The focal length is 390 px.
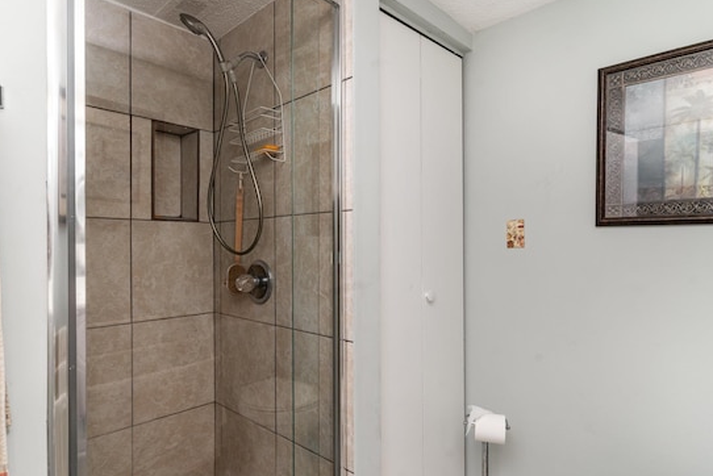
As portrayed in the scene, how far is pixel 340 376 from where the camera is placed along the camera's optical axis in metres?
1.34

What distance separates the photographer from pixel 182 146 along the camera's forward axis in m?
1.20

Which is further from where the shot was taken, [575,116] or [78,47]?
[575,116]

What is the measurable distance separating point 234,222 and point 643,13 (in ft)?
5.29

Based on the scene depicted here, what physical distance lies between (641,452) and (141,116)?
197 cm

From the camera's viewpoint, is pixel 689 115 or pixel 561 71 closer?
pixel 689 115

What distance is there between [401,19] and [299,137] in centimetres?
68

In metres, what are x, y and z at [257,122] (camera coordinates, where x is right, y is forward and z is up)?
(-0.32, 1.27, 0.37)

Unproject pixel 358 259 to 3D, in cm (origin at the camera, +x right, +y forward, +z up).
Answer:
(1, 132, -7)

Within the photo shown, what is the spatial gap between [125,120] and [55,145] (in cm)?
22

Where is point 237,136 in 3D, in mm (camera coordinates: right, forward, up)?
(-379, 1257, 324)

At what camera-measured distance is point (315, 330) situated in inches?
52.4

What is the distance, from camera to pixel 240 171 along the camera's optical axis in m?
1.26

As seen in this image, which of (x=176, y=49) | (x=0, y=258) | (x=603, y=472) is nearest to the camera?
(x=0, y=258)

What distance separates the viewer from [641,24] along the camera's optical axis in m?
1.43

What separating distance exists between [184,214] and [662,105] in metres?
1.65

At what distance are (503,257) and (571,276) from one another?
0.93 ft

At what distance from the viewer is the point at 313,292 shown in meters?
1.33

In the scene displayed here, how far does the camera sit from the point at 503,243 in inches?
69.2

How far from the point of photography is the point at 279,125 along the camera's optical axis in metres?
1.28

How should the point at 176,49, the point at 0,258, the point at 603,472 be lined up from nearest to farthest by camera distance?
the point at 0,258 → the point at 176,49 → the point at 603,472

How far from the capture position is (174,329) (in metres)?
1.22

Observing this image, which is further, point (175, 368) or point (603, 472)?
point (603, 472)
